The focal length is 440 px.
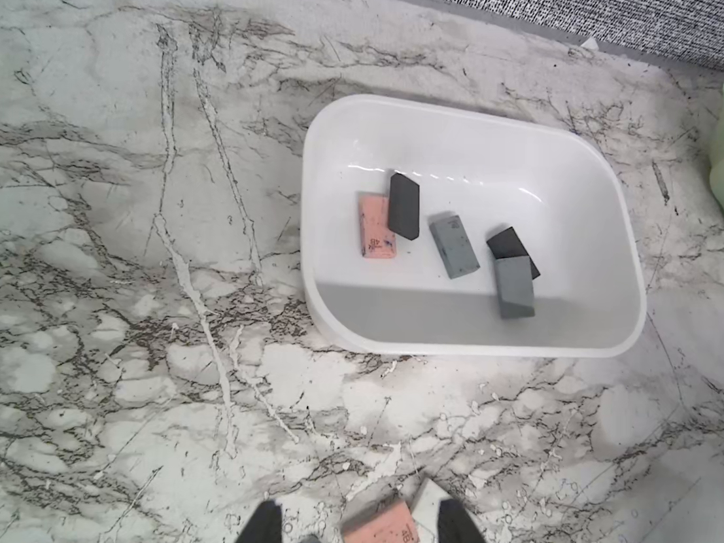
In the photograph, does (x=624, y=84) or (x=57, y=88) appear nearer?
(x=57, y=88)

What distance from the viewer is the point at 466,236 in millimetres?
340

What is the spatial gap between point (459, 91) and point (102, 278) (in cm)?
32.1

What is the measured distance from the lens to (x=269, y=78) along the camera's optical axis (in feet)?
1.133

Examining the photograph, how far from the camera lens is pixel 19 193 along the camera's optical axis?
268 mm

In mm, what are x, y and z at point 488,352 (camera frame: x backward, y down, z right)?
(-258, 44, 73)

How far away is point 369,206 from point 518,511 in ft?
0.730

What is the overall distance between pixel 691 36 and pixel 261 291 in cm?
55.7

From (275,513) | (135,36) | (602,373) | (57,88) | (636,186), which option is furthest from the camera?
(636,186)

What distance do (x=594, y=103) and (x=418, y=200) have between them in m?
0.241

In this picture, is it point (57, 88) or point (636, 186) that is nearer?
point (57, 88)

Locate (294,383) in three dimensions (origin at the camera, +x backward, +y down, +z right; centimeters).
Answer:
(-28.2, 6.7, -4.3)

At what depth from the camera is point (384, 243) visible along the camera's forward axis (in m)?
0.320

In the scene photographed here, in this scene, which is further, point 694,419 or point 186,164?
point 694,419

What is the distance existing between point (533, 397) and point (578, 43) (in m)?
0.360

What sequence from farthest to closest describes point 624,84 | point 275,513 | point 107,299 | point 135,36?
point 624,84 > point 135,36 > point 107,299 > point 275,513

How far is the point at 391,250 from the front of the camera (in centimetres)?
32.1

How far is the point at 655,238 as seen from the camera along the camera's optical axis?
41.3cm

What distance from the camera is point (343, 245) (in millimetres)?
318

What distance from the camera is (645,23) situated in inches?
19.27

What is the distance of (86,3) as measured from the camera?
318 millimetres

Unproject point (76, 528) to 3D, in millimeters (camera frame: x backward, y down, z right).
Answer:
(-228, 127, -151)

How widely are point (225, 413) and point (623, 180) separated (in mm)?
401
